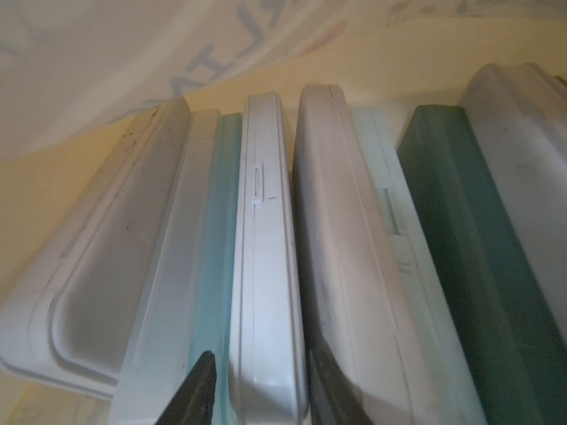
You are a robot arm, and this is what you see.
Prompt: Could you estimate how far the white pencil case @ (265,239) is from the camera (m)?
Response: The camera is 0.103m from the white pencil case @ (265,239).

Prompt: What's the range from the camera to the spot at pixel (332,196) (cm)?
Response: 11.7cm from the camera.

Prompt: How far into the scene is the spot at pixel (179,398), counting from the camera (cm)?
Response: About 6.3cm.

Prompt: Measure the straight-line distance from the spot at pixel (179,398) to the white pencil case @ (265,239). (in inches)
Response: roughly 2.3in

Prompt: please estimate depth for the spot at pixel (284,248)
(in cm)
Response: Looks like 9.9cm.

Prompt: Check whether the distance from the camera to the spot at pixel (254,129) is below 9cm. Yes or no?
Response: no

